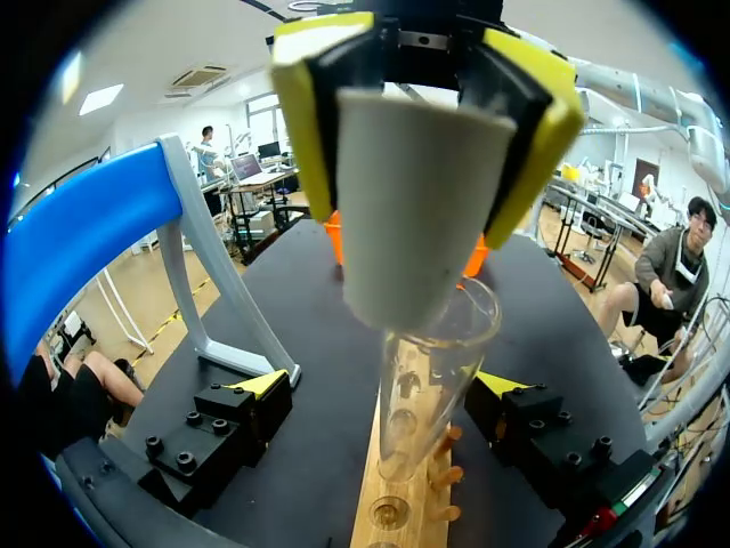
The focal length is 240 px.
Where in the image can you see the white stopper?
[413,218]

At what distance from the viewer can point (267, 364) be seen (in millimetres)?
254

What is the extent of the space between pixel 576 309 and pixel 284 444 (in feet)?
1.624

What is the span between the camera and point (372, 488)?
147mm

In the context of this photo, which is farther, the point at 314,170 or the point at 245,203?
the point at 245,203

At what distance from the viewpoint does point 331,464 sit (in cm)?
17.5

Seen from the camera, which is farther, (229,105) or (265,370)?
(229,105)

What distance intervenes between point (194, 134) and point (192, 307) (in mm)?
5518

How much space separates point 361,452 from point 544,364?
0.252m

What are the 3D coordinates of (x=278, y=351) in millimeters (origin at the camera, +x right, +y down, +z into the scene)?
(-101, 68, 231)

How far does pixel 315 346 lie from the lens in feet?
0.976

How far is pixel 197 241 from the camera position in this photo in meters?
0.155

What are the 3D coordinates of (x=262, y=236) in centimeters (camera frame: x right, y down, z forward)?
(-117.3, -50.0, 227.3)

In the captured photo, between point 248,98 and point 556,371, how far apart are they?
23.329ft

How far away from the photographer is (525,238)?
588 millimetres

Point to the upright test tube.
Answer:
[424, 378]

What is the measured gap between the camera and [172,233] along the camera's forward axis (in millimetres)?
167

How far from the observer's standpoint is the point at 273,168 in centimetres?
206.5

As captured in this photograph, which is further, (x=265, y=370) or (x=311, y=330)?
(x=311, y=330)
